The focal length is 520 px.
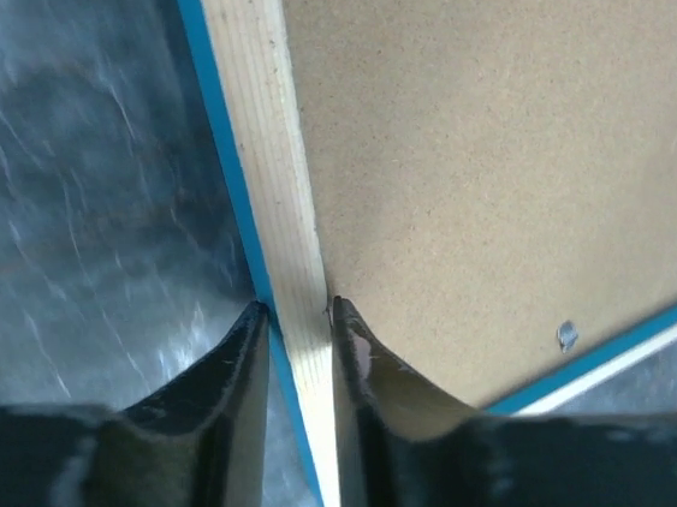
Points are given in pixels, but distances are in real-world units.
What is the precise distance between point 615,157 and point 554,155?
3.2cm

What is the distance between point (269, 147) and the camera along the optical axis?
0.120 metres

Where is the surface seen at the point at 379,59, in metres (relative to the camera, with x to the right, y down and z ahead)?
(0.010, -0.047, 0.125)

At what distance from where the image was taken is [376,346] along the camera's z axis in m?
0.105

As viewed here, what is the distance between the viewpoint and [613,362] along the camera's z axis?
279 millimetres

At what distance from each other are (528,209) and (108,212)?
0.448 feet

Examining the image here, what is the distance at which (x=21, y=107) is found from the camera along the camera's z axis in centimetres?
9.7

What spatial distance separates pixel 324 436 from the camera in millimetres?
192

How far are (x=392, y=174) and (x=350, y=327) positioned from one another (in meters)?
0.047

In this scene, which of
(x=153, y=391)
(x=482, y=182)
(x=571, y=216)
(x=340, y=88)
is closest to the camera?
(x=153, y=391)

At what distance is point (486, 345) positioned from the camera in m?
0.222

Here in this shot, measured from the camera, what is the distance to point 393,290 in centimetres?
17.5

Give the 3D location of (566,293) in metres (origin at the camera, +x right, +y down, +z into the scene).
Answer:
(0.098, 0.017, 0.229)

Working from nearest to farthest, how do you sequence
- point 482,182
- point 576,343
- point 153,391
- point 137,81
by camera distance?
point 153,391
point 137,81
point 482,182
point 576,343

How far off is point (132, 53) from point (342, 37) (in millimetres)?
46

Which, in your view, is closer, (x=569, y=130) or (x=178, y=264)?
(x=178, y=264)

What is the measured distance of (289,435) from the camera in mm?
196

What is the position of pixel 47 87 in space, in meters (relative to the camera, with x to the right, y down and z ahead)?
(-0.057, -0.033, 0.097)

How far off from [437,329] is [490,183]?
0.061 meters

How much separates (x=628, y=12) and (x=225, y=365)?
15.1 centimetres

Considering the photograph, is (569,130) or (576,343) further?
(576,343)

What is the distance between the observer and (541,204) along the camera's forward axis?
18.6cm
